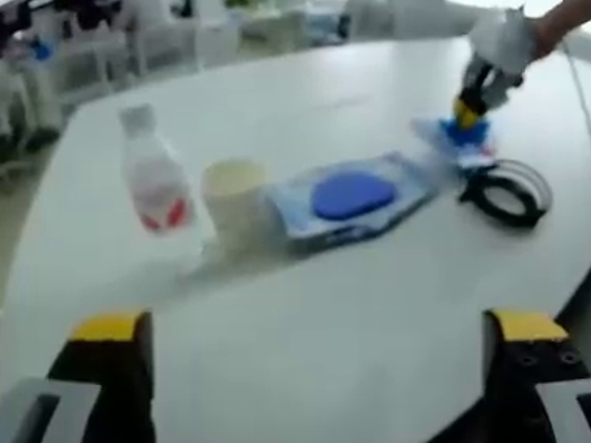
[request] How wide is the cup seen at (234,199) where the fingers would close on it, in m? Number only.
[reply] 0.056
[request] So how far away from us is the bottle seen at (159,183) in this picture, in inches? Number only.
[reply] 10.3
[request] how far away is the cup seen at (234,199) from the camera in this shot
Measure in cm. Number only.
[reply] 29.9
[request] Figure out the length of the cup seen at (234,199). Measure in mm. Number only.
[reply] 98
